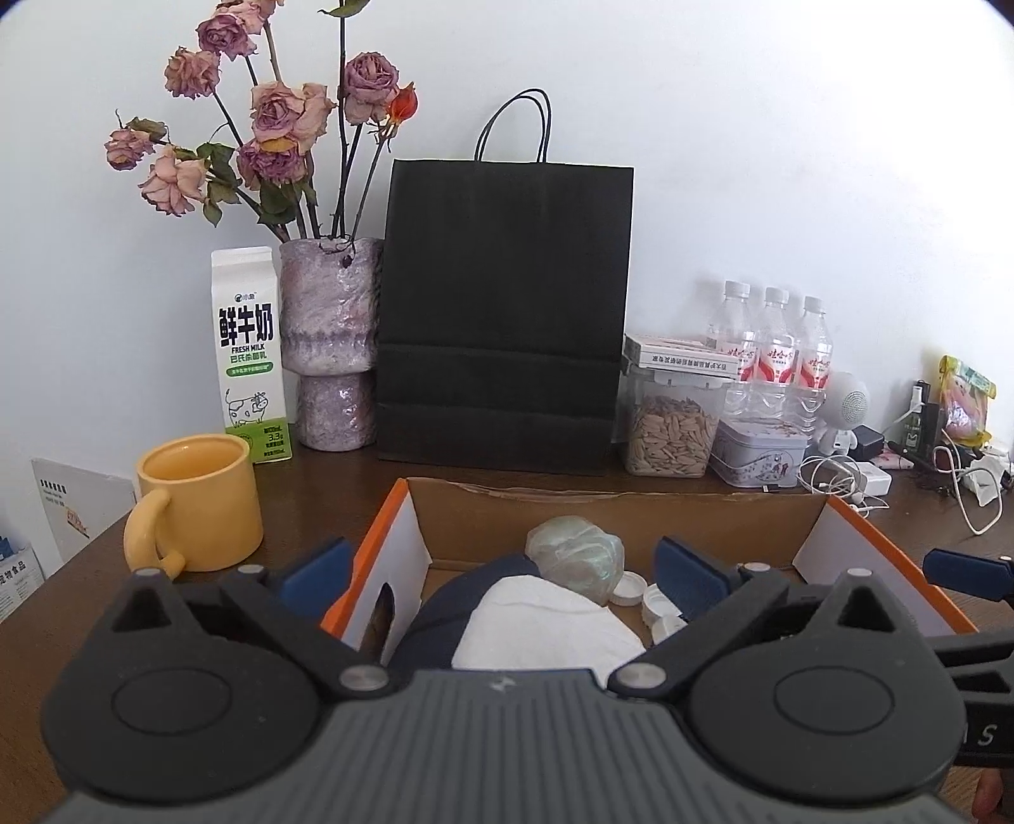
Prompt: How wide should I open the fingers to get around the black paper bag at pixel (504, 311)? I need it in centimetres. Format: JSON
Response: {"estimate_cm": 25.1}

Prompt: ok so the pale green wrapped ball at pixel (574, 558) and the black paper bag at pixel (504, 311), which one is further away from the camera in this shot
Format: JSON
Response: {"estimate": "black paper bag"}

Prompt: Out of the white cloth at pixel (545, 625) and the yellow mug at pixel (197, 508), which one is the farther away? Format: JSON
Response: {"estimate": "yellow mug"}

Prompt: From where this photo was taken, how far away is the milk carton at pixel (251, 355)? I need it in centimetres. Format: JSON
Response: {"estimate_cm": 44.0}

